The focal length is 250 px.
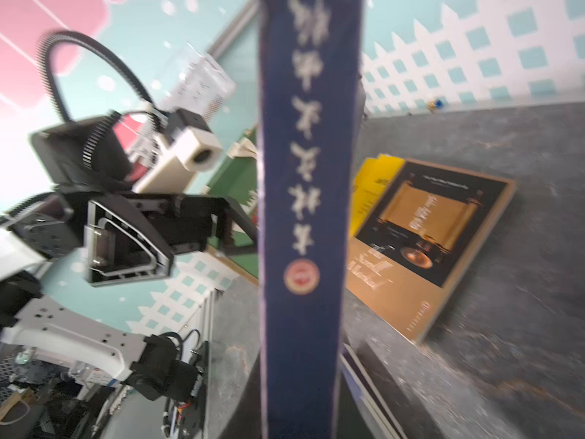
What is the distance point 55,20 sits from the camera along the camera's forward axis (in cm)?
56.2

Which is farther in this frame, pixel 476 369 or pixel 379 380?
pixel 379 380

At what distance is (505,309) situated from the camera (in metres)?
0.230

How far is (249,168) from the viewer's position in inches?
17.71

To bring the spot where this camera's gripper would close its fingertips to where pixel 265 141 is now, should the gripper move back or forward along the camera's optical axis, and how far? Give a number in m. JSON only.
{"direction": "back", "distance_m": 0.045}

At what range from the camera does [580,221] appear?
22.4 centimetres

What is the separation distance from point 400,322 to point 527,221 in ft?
0.554

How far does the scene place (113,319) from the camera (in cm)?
78.4

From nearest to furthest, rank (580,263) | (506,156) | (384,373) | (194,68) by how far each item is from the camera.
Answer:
(580,263), (384,373), (506,156), (194,68)

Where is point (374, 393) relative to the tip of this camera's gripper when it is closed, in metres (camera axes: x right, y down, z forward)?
(0.088, 0.130, 0.176)

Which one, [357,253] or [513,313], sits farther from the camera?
[357,253]

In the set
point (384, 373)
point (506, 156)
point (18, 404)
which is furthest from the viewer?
point (18, 404)

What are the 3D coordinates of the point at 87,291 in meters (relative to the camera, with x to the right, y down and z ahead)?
(-0.599, 0.196, 0.740)

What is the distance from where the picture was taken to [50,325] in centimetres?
44.7

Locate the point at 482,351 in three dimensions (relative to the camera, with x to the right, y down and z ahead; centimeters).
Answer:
(17.7, 11.3, 22.6)

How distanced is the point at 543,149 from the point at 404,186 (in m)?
0.158

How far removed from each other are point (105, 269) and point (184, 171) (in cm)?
10.4

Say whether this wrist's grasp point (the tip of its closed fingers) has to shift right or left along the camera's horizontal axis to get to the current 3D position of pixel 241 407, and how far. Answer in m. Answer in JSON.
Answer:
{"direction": "left", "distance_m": 0.018}

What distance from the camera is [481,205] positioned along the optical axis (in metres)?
0.281

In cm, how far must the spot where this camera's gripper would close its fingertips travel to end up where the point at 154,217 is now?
20.2

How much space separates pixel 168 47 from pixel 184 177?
560 mm

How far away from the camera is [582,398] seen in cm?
17.1

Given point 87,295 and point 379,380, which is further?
point 87,295

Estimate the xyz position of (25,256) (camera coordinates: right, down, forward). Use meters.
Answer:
(-0.314, 0.040, 0.298)

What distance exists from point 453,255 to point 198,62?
0.616 meters

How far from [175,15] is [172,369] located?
2.523 feet

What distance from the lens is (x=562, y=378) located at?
0.183 metres
